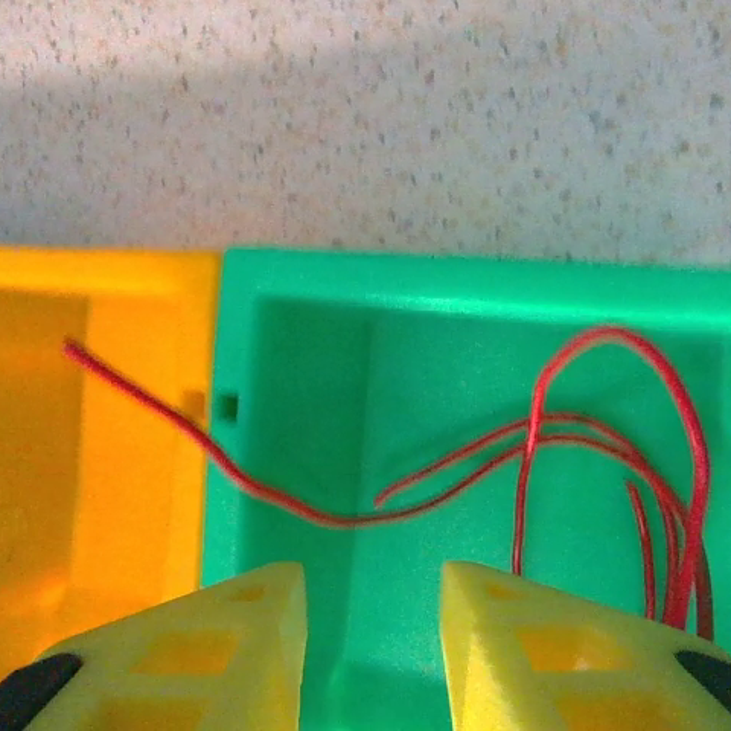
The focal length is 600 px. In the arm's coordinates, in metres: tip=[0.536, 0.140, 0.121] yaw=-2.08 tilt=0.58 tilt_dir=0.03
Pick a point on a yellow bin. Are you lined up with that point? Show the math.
Yellow bin: pixel (37, 503)
Spot straight below the gripper: (472, 490)
Gap right in the picture ≈ -0.164 m
Gap up in the picture ≈ -0.010 m
Picture right, in the arm's axes = (cos(yaw), sin(yaw)) = (cos(-2.08), sin(-2.08)) = (-0.487, -0.873)
Picture up, in the arm's axes = (-sin(yaw), cos(yaw)) = (0.873, -0.487)
Move = gap right * picture right + gap up * picture up = -0.164 * (-0.487, -0.873) + (-0.010) * (0.873, -0.487) = (0.071, 0.148) m
New position = tip + move = (0.536, 0.140) + (0.071, 0.148) = (0.607, 0.288) m
Distance to move = sqrt(0.071^2 + 0.148^2) = 0.164 m
Lined up (within 0.02 m)? 0.164 >= 0.02, so no
